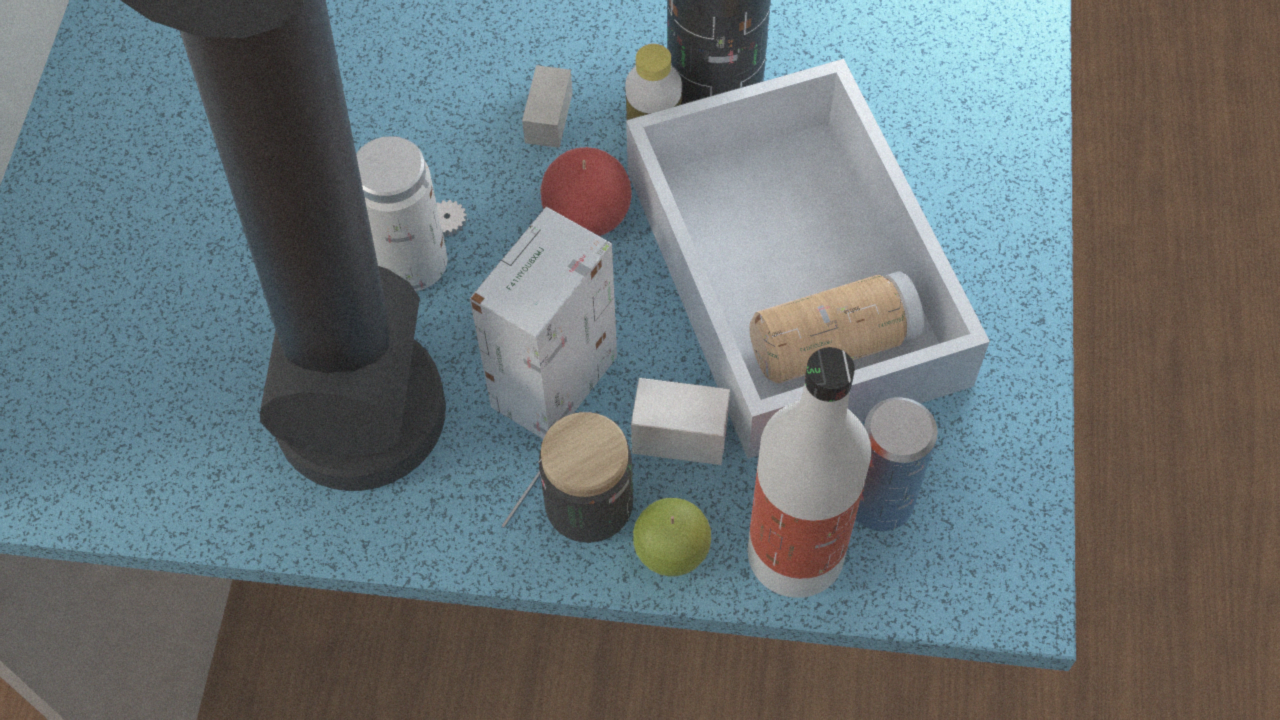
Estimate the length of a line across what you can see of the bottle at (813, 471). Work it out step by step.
Real size ≈ 7.3 cm
Edge pixels: (758, 465), (865, 478)
Size in the image = sqrt((865 - 758)^2 + (478 - 465)^2) = 108 px
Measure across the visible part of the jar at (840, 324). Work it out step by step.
Real size ≈ 13.9 cm
Edge pixels: (754, 351), (919, 301)
Size in the image = sqrt((919 - 754)^2 + (351 - 301)^2) = 172 px
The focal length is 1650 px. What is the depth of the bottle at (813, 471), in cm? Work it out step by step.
Depth = focal length * real size / size in the image = 1650 * 7.3 / 108 = 111.5 cm
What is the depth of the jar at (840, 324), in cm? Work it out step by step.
Depth = focal length * real size / size in the image = 1650 * 13.9 / 172 = 133.3 cm
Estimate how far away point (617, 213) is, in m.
1.40
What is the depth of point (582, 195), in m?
1.38
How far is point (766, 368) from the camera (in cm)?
133.9
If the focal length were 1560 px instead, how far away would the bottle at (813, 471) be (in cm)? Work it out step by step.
Depth = focal length * real size / size in the image = 1560 * 7.3 / 108 = 105.4 cm
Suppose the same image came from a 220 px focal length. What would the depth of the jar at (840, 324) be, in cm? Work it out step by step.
Depth = focal length * real size / size in the image = 220 * 13.9 / 172 = 17.8 cm
